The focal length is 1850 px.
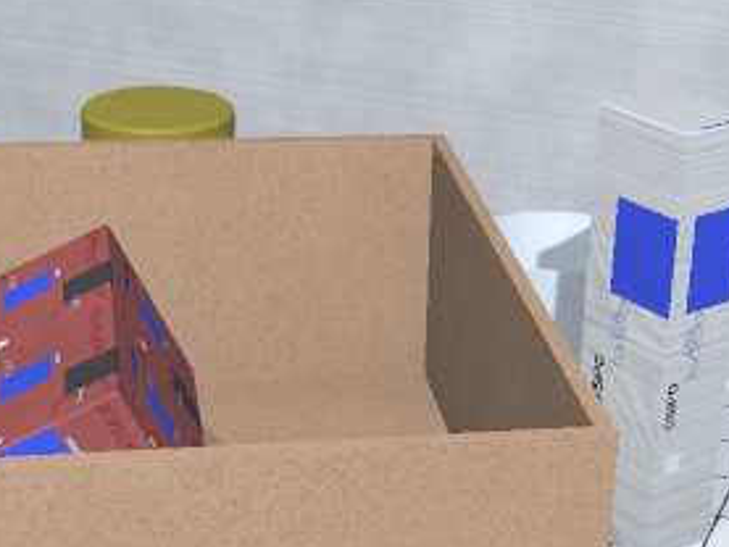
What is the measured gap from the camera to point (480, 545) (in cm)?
57.8

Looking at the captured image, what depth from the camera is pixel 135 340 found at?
0.670 metres

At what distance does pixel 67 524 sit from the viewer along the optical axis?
554 mm

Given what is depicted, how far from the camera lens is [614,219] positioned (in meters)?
0.700
